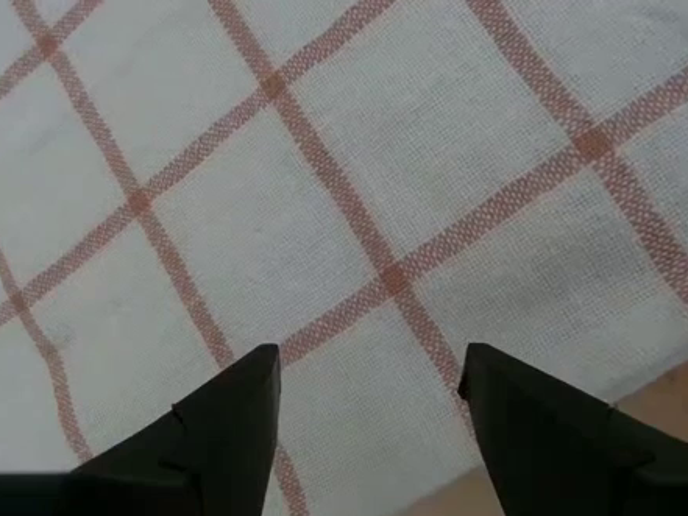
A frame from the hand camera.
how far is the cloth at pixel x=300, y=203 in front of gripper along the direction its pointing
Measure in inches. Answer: 2.1 in from the fingertips.
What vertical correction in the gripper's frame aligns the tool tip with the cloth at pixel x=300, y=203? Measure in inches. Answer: Go 1.0 in up.
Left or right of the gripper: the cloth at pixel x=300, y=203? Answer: I'd say left.
